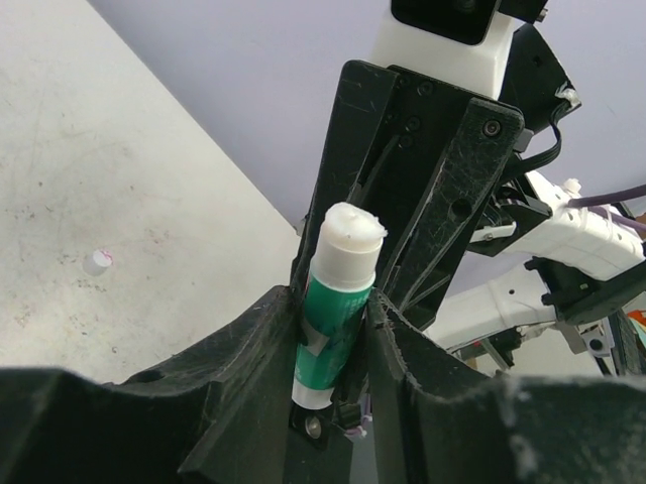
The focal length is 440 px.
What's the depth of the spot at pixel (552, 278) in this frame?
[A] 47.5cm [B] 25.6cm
A
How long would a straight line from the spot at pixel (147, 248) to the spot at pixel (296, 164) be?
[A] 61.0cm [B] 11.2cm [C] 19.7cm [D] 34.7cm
D
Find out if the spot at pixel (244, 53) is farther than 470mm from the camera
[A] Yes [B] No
A
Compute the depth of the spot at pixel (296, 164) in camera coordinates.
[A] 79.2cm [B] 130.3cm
A
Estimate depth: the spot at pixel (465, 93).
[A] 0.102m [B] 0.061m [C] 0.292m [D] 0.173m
D
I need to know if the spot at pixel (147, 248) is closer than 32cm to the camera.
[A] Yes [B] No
B
